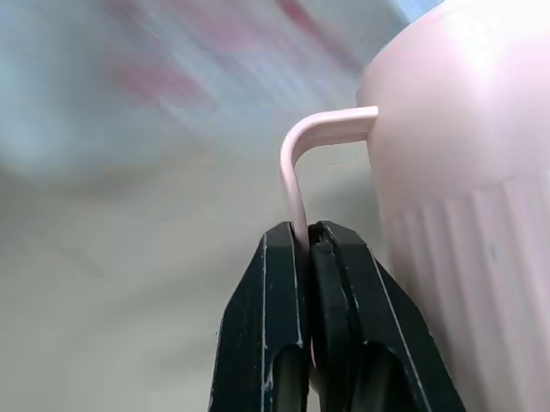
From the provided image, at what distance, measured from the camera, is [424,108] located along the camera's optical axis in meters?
0.081

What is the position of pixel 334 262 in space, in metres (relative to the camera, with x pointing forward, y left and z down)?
(0.072, -0.012, 0.012)

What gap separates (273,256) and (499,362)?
0.152ft

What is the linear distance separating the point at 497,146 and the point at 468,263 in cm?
2.4

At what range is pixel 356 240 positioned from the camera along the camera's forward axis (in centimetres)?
7.9

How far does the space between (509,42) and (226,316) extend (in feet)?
0.261

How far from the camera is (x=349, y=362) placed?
0.060 meters

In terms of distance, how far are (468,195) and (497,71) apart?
2.7 cm

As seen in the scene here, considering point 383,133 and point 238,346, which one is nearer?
point 238,346

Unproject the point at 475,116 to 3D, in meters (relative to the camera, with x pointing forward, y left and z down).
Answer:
(0.073, -0.042, -0.019)

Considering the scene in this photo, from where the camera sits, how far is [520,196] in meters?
0.064

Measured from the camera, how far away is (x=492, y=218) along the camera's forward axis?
6.6cm

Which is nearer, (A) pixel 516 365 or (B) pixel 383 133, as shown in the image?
(A) pixel 516 365

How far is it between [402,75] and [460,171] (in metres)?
0.030

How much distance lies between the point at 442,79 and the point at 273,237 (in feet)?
0.172

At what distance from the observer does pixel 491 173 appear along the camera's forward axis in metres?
0.068

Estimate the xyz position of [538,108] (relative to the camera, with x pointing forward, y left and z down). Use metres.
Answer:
(0.067, -0.051, -0.019)

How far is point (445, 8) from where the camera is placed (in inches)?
3.22

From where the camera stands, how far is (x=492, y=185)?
67mm

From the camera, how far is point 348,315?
0.203 feet
